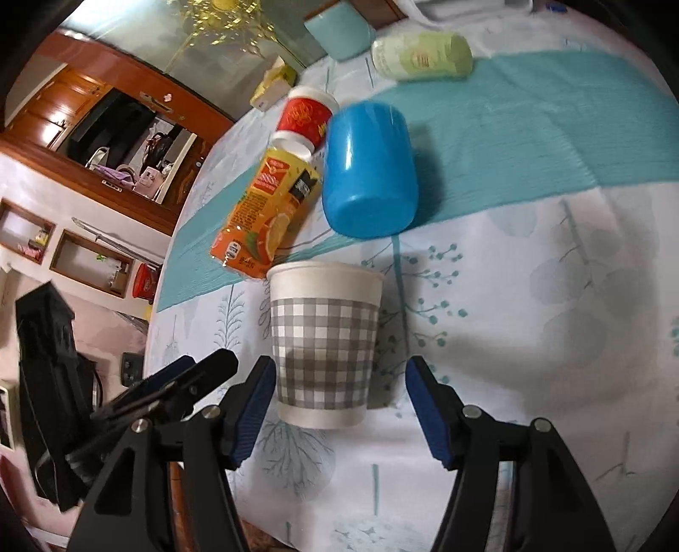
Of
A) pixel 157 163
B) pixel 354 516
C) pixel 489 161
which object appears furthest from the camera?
pixel 157 163

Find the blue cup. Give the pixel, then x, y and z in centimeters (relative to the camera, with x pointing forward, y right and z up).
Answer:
[369,169], at (14.7, 1.8, 7.6)

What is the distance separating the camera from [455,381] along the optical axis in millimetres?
130

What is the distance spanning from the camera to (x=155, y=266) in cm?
137.6

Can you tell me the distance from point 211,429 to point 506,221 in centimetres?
18.6

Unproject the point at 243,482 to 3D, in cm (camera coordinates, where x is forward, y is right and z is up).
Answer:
(19.7, -9.8, -19.2)

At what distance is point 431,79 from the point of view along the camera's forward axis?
209mm

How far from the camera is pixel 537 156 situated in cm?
12.9

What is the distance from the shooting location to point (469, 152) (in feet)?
0.539

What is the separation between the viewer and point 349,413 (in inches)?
4.91

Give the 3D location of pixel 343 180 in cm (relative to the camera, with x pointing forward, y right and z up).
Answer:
(15.5, 0.2, 7.1)

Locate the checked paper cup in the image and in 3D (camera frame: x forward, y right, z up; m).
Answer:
[325,344], at (0.124, -0.007, -0.025)

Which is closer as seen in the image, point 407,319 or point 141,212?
point 407,319

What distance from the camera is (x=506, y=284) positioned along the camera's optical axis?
0.421 feet

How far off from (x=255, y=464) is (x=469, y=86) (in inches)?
16.96

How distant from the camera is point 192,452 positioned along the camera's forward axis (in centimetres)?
5.6

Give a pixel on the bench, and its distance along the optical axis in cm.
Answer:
(530, 339), 11.2 cm

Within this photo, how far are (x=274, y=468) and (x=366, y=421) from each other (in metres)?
0.104

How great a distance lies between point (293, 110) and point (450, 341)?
0.288 metres

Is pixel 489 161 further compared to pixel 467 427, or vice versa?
pixel 489 161
